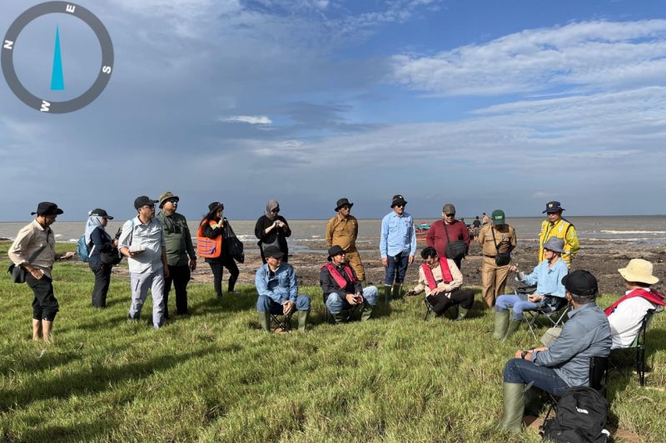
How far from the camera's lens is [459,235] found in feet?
30.1

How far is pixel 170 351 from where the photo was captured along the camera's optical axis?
6.39 meters

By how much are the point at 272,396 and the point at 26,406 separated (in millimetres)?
2672

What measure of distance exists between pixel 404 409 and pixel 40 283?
19.1ft

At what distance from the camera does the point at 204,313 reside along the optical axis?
29.2ft

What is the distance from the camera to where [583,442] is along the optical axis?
11.6ft

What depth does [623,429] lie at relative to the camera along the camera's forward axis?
13.4ft

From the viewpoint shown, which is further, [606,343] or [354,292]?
[354,292]

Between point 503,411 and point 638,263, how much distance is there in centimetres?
239

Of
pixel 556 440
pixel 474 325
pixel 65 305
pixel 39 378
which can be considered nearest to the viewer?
pixel 556 440

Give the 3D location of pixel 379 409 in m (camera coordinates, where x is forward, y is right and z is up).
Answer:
(4.29, 0.46, -1.86)

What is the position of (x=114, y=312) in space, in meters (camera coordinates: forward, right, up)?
(9.01, -4.52, -1.88)

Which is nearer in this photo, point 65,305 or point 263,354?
point 263,354

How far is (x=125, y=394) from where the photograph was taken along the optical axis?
4.91 m

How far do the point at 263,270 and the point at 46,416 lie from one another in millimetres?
3836

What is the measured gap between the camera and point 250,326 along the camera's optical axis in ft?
26.1

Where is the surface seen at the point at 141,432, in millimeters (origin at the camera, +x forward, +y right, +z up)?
(4023, -1767, -1955)

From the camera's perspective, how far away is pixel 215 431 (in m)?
3.98

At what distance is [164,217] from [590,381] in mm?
7312

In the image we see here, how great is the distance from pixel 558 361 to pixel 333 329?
13.8 feet

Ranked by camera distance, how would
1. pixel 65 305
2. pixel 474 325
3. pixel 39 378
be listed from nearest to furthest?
pixel 39 378
pixel 474 325
pixel 65 305

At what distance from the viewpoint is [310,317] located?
8.67m

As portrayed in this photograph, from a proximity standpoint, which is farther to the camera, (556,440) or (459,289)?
(459,289)
